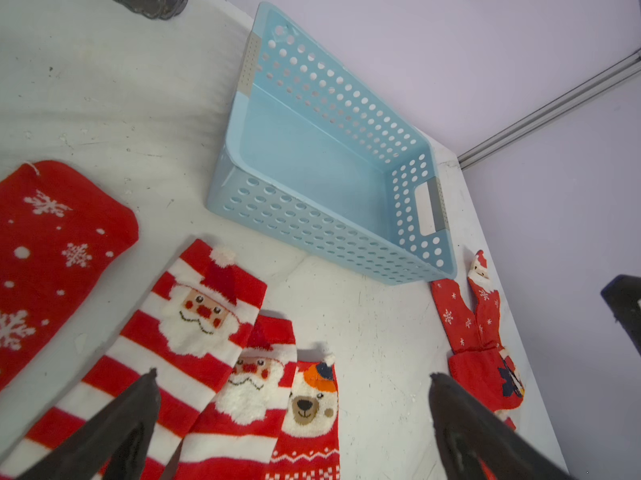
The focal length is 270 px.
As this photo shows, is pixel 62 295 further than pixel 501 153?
No

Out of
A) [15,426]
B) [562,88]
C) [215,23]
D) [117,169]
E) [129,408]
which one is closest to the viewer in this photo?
[129,408]

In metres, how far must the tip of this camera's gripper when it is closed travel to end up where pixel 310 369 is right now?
0.163

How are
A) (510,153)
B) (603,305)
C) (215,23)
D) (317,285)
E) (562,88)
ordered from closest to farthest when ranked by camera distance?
(317,285), (215,23), (603,305), (562,88), (510,153)

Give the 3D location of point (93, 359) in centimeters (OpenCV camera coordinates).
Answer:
(-14.5, 7.2, 16.1)

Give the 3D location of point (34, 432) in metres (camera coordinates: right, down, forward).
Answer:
(-0.153, 0.097, 0.133)

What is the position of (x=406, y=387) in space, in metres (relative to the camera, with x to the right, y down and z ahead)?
(0.101, 0.166, 0.336)

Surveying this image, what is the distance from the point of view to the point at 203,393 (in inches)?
7.18

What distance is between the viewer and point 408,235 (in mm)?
396

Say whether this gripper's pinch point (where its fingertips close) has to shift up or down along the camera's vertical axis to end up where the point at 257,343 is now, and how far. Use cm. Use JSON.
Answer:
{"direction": "down", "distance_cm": 3.4}

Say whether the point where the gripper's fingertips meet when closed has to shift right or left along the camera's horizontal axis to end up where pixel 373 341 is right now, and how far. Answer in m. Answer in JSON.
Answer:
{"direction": "right", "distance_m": 0.069}

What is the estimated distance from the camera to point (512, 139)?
2.403 feet

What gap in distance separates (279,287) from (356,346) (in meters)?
0.112

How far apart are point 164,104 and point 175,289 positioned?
171 mm

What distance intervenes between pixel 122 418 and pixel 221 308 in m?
0.144

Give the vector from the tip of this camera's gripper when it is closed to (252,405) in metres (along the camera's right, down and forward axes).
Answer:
(-0.044, 0.067, 0.105)

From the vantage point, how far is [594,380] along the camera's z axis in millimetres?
571

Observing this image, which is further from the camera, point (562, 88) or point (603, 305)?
point (562, 88)

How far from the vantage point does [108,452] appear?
0.064 m

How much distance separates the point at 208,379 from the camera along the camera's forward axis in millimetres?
187

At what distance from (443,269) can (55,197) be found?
37.6 cm

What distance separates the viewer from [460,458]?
0.088 metres

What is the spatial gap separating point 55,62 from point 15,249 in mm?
152

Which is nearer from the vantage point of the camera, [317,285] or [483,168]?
[317,285]

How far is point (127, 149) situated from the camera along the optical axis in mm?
213

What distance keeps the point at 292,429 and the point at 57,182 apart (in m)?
0.246

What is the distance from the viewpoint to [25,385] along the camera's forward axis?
13.8cm
